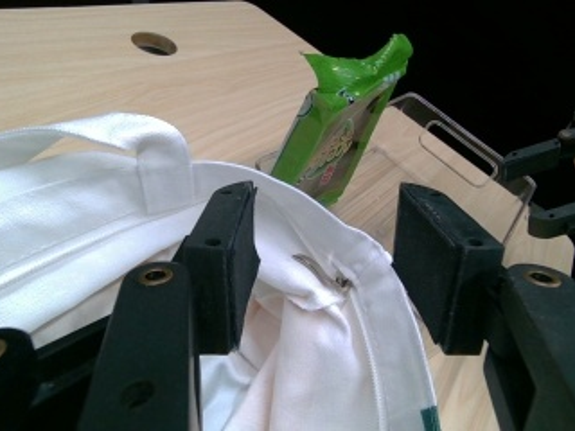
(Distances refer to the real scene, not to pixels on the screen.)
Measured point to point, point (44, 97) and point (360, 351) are 317 mm apart.
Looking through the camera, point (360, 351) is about 190 mm away.
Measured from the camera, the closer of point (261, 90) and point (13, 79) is point (13, 79).
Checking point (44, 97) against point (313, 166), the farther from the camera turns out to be point (44, 97).
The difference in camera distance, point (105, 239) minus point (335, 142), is -85 mm.
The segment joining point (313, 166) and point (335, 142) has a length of 25 mm.
